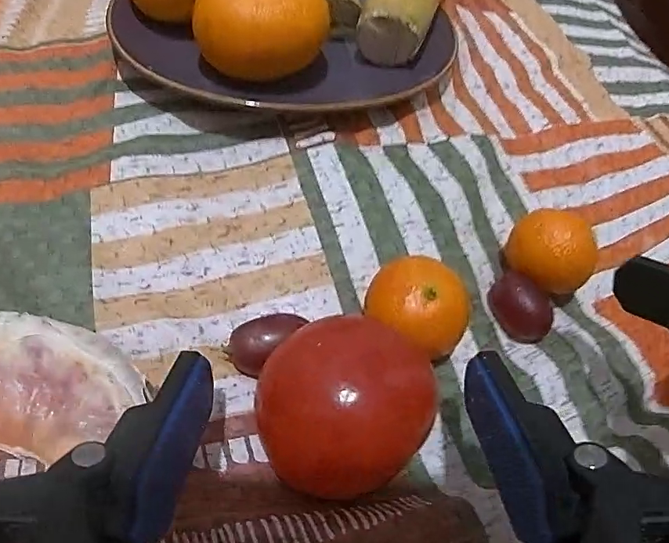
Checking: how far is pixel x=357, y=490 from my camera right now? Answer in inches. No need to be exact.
Approximately 4 inches
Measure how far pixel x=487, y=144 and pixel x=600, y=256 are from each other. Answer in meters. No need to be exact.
Approximately 0.08 meters
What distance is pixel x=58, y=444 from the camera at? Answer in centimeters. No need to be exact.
Approximately 11 centimeters
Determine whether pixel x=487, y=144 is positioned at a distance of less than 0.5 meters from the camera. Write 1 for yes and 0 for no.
1
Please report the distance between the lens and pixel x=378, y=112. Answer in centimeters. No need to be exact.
Approximately 22 centimeters
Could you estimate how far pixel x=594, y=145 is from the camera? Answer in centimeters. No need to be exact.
Approximately 24 centimeters
